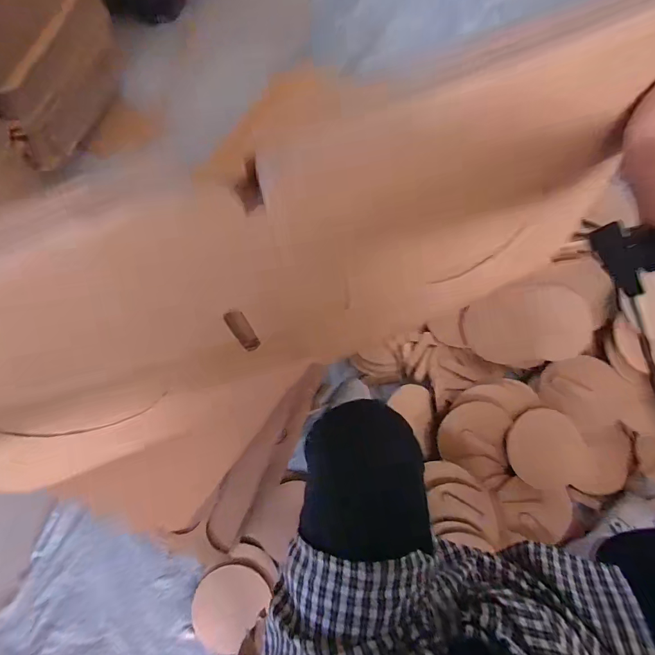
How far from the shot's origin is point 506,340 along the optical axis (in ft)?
2.886

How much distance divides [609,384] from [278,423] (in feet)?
2.386

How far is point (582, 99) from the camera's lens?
24.85 inches

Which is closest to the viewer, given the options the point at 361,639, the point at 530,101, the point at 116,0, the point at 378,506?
the point at 361,639

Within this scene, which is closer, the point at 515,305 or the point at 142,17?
the point at 515,305

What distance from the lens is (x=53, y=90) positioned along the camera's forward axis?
84.3 centimetres

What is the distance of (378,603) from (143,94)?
1.264 m

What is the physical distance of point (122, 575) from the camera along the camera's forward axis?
84.0 centimetres

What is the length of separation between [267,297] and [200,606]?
0.687 meters

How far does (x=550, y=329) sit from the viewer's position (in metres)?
0.857

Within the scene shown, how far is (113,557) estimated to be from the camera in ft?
2.771

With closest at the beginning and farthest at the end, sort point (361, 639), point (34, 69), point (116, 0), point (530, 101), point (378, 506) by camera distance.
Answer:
1. point (361, 639)
2. point (378, 506)
3. point (530, 101)
4. point (34, 69)
5. point (116, 0)

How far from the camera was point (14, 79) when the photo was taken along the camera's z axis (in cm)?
75.0

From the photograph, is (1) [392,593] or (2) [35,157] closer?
(1) [392,593]

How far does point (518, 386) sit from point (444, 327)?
199 mm

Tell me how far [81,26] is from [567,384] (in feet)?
4.300

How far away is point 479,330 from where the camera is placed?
0.883m

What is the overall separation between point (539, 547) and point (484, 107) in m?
0.748

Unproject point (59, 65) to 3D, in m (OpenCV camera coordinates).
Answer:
(-0.565, -0.552, 0.831)

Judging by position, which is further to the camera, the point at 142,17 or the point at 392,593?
the point at 142,17

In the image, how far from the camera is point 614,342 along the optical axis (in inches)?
34.09

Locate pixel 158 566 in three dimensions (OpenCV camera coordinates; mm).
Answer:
(-359, 509, 841)

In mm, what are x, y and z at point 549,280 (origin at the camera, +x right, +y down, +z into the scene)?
(466, -99, 829)
